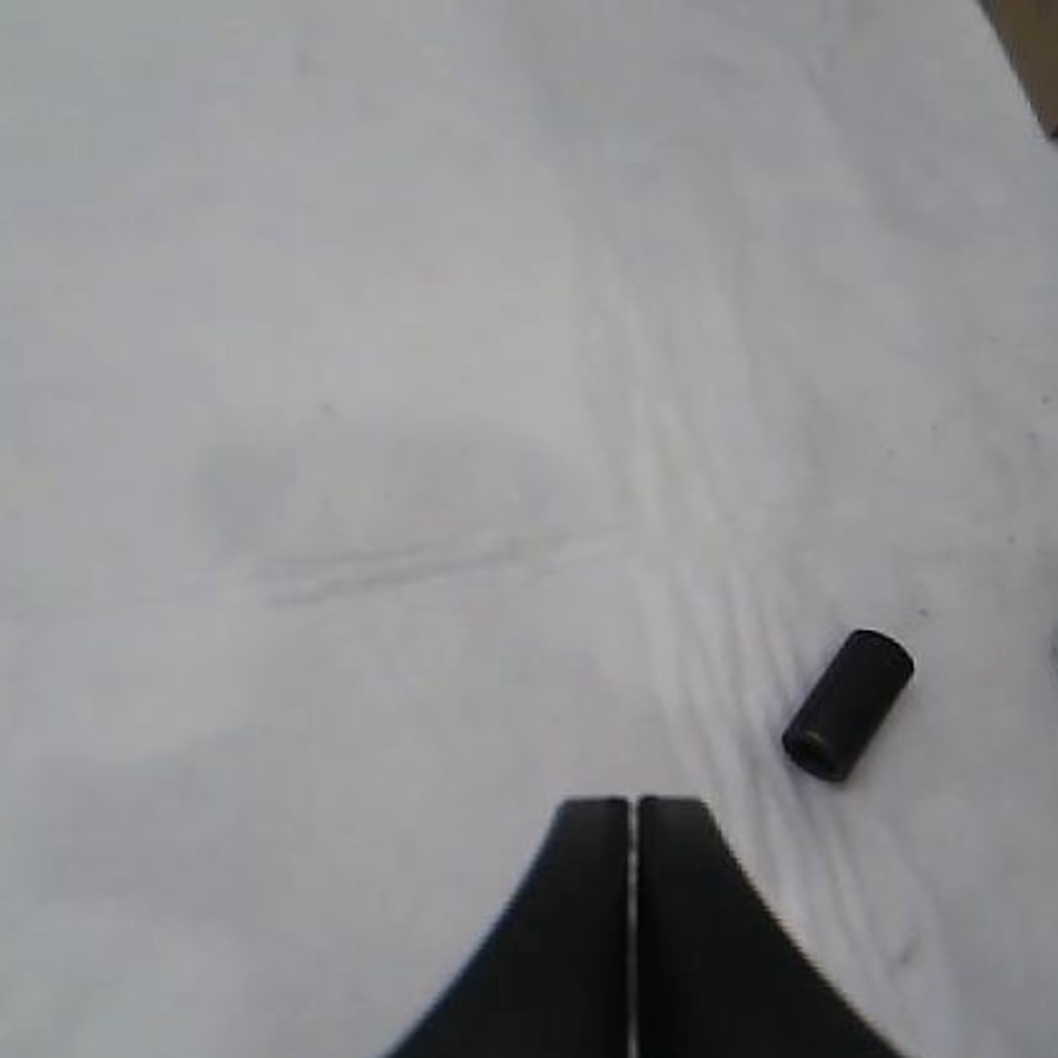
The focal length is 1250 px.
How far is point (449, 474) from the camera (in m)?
0.305
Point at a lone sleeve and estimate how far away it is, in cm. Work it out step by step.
Position in the image: (849, 707)
Edges: (806, 770), (889, 639)
Size in pixels = √((889 − 806)² + (770 − 639)²) = 155 px
Physical size ≈ 3.6 cm
Depth = focal length × physical size / size in pixels = 1250 × 3.6 / 155 = 29.0 cm
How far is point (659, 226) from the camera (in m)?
0.349
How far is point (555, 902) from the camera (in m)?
0.094
